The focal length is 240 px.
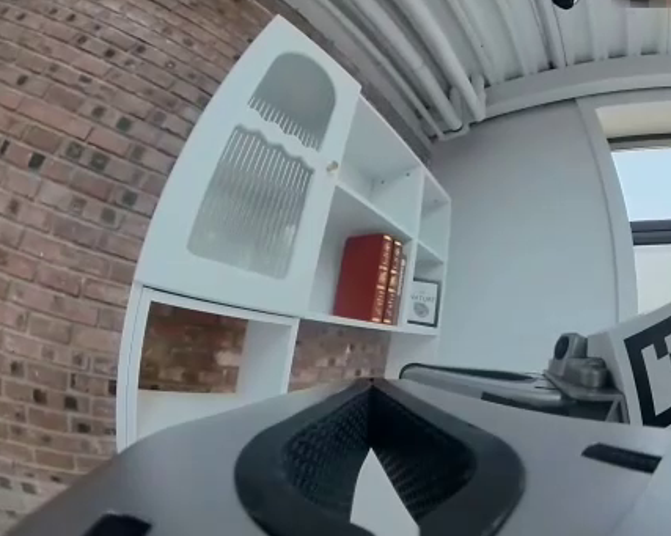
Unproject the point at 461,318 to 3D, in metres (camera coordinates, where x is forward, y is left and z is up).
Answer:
(1.112, -0.646, -0.268)

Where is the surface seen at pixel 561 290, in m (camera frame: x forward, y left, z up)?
(0.787, -1.009, -0.109)

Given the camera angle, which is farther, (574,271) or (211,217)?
(574,271)

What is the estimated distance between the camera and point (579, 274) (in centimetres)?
74.2

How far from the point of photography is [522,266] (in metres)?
0.943

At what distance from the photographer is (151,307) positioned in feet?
1.756

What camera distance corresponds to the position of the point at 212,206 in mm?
363

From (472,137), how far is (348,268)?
1.346 meters

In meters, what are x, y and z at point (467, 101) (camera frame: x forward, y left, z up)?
(0.994, -0.691, 0.910)

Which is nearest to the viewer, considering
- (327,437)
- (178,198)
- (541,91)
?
(327,437)

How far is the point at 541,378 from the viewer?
0.390 feet

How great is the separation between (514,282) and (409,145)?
40.61 inches

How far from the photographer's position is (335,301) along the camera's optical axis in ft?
2.565

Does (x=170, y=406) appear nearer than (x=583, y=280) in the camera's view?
Yes

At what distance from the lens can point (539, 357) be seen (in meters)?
0.794

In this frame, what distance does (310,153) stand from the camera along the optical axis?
0.475 m

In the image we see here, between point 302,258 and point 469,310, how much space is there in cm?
100.2

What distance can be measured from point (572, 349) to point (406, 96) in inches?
62.02

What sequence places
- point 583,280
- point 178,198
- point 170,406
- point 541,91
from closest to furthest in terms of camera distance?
point 178,198 → point 170,406 → point 583,280 → point 541,91

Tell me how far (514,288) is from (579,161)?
79.6 cm

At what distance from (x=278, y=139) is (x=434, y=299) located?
80.7 cm

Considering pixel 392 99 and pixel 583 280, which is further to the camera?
pixel 392 99

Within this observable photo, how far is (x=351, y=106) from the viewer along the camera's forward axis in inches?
21.65
